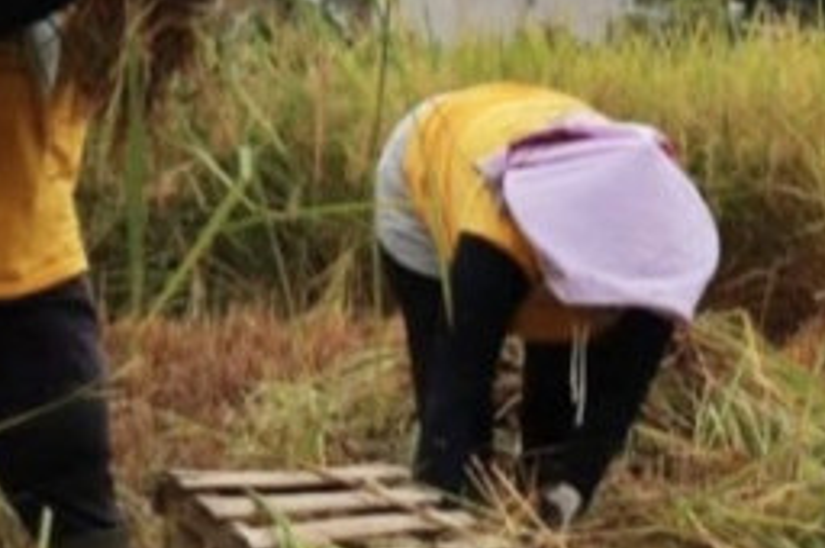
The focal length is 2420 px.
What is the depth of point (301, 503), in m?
2.894
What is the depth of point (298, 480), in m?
3.036
